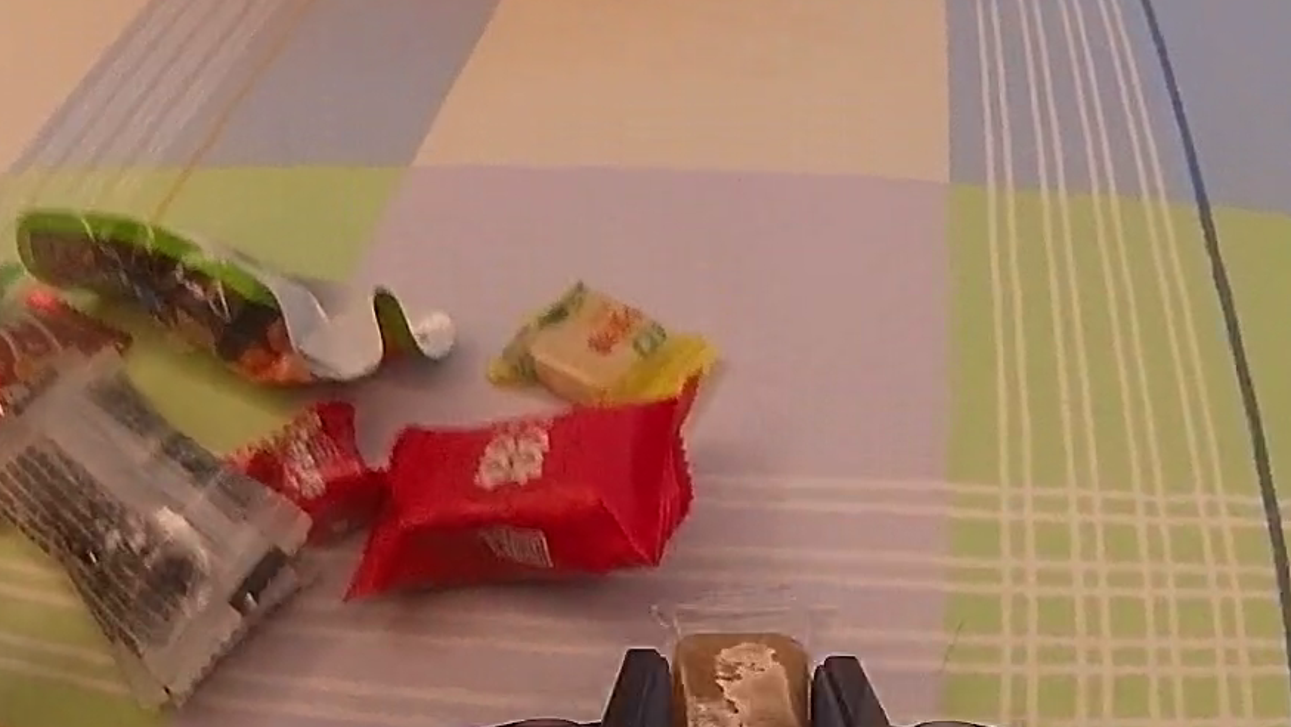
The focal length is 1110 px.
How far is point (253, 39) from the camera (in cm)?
33.4
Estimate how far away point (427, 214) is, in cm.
27.8
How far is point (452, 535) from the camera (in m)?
0.195
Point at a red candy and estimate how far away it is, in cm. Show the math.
Location: (582, 492)
Opposite edges: (510, 421), (532, 578)
Apparent size = sqrt((532 - 510)**2 + (578 - 421)**2) = 159 px
True size ~ 3.0 cm
Depth = focal length * true size / apparent size = 1110 * 3.0 / 159 = 20.9 cm
